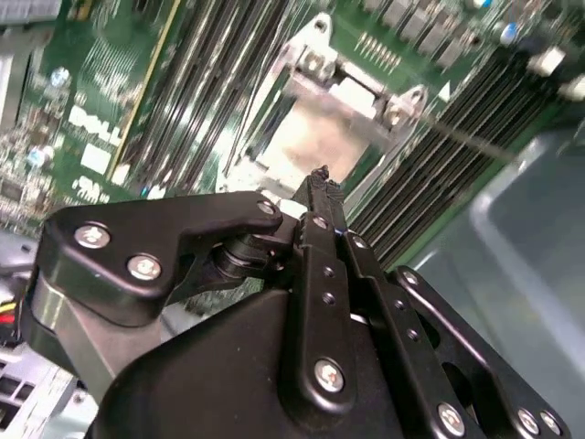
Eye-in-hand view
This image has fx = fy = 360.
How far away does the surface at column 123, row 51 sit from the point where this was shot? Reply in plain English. About 164 mm.
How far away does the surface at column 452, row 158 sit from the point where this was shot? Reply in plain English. About 187 mm.
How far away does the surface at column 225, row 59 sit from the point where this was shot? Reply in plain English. About 164 mm.
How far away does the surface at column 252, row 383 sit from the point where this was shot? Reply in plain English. About 63 mm.
